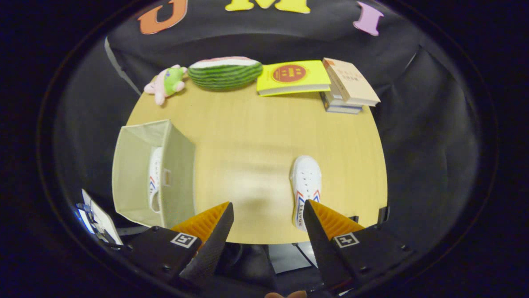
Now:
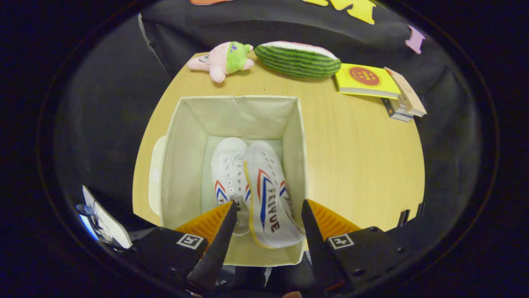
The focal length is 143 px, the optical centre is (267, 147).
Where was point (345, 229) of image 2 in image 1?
on the gripper
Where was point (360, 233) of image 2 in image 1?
on the gripper
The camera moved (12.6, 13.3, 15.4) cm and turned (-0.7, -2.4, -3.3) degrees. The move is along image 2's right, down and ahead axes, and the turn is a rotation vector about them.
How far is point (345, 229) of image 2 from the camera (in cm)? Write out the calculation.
Match in image 1: it moves with the camera, so can't triangulate
Depth: about 7.6 cm
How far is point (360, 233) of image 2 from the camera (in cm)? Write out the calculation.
Match in image 1: it moves with the camera, so can't triangulate
Depth: about 5.8 cm
